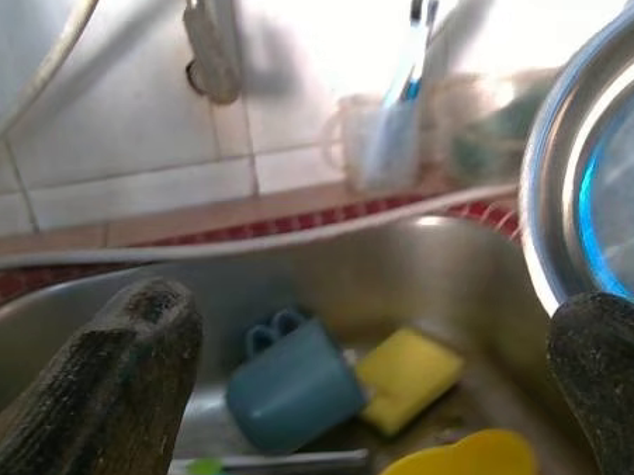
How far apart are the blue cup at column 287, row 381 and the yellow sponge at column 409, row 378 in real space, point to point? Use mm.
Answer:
They're about 117 mm apart.
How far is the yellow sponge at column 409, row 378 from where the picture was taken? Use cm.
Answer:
Somewhere near 47 cm.
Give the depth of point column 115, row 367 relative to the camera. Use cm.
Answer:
The depth is 7 cm.
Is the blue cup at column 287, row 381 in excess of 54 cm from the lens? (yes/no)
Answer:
No
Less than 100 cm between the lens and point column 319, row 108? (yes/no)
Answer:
Yes
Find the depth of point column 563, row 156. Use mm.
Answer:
Maybe 201 mm.
